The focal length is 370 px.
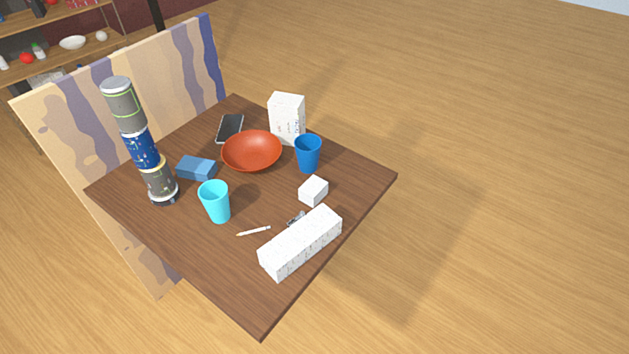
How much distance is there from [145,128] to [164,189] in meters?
0.202

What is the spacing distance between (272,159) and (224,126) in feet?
0.818

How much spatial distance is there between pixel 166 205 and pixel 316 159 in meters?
0.459

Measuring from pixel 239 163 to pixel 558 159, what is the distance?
2.201 meters

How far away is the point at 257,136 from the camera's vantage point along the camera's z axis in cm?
123.6

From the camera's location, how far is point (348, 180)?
1.142 m

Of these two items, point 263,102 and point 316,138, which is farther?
point 263,102

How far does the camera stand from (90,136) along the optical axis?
1143 millimetres

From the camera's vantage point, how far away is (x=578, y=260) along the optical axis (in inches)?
75.37

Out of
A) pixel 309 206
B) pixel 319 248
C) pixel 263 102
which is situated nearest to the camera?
pixel 319 248

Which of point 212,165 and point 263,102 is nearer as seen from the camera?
point 212,165

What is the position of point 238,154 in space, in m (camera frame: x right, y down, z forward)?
(-0.250, -0.073, 1.213)

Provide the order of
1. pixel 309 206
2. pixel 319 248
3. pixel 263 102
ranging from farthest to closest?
1. pixel 263 102
2. pixel 309 206
3. pixel 319 248

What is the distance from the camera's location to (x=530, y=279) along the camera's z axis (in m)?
1.843

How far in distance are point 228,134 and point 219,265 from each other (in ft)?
1.655

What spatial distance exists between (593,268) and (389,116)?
1519 millimetres

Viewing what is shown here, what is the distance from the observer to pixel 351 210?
41.80 inches

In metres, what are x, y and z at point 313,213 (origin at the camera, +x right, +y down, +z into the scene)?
(-0.002, 0.096, 0.974)

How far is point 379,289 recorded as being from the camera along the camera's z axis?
181.2 centimetres

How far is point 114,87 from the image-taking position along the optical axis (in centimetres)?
80.8

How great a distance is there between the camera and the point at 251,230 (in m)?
1.009

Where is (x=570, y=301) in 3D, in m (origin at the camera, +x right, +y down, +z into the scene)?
(1.216, 0.593, 1.763)
